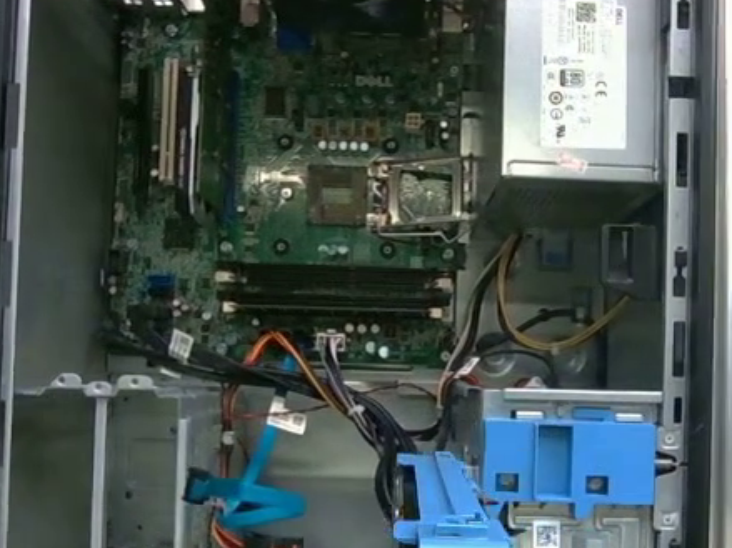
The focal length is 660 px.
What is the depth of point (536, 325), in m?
0.473
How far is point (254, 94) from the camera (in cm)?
46.7
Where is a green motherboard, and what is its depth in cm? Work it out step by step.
Position in the image: (260, 129)
Opposite edges: (118, 184), (460, 186)
Span in the image = √((460 - 118)² + (186 - 184)²) = 342 px
Physical span ≈ 24.0 cm
Depth = focal length × physical span / span in the image = 660 × 24.0 / 342 = 46.3 cm
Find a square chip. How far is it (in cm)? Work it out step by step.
Position in the image: (337, 190)
Opposite edges: (308, 194), (366, 197)
Span in the image = √((366 - 308)² + (197 - 194)²) = 58 px
Physical span ≈ 4.1 cm
Depth = focal length × physical span / span in the image = 660 × 4.1 / 58 = 46.7 cm
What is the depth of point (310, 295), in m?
0.456
